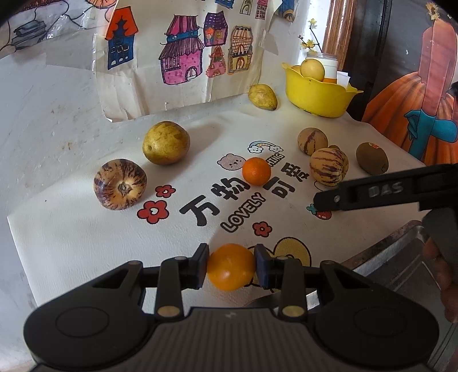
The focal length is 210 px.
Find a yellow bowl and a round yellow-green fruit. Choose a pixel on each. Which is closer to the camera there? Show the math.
Yellow bowl: at (318, 97), depth ~ 42.4 cm
Round yellow-green fruit: at (166, 142), depth ~ 22.2 cm
Compare the depths: 22.2 < 42.4
Closer to the camera: round yellow-green fruit
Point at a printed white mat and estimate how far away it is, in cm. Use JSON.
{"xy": [86, 235], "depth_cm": 16.5}
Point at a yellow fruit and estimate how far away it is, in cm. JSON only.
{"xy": [262, 97], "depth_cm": 42.7}
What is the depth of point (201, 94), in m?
0.329
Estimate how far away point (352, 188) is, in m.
0.143
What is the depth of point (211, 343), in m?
0.046
